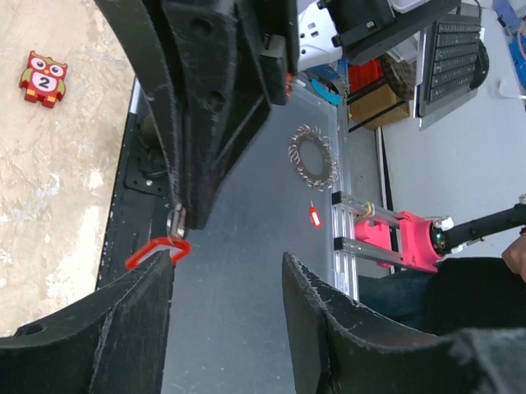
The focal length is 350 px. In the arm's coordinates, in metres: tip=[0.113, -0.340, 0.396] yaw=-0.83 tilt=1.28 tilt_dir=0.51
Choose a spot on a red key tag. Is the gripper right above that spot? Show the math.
Red key tag: at (182, 246)
Going straight down, the gripper lands at: (46, 307)
Offset right in the image ≈ -0.001 m
Offset up in the image ≈ 0.013 m
Image right, in the arm's axes = (cos(yaw), sin(yaw)) = (cos(-0.83), sin(-0.83)) = (0.675, -0.738)
Image up, in the arm's axes = (-sin(yaw), cos(yaw)) = (0.738, 0.675)
Move = offset right × image right + offset up × image up = -0.001 × (0.675, -0.738) + 0.013 × (0.738, 0.675) = (0.009, 0.010) m
Goal = tip + move = (0.113, -0.340) + (0.009, 0.010) = (0.122, -0.330) m
Distance to move = √(0.009² + 0.010²) = 0.013 m
Lined up (within 0.02 m)? 0.013 < 0.02, so yes
